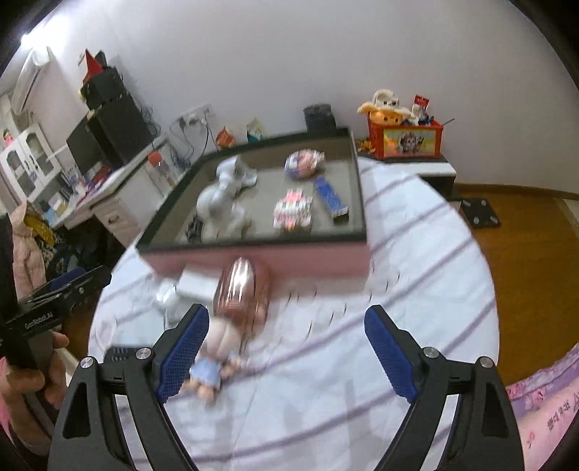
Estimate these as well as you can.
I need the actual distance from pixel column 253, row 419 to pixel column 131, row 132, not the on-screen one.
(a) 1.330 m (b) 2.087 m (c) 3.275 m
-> (a)
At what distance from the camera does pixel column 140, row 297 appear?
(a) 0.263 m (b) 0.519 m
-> (a)
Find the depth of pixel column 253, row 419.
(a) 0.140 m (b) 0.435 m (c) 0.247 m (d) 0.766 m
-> (a)
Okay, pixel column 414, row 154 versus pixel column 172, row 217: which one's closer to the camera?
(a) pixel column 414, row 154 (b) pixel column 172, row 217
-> (b)
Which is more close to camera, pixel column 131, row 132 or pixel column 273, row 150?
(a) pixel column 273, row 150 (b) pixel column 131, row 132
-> (a)
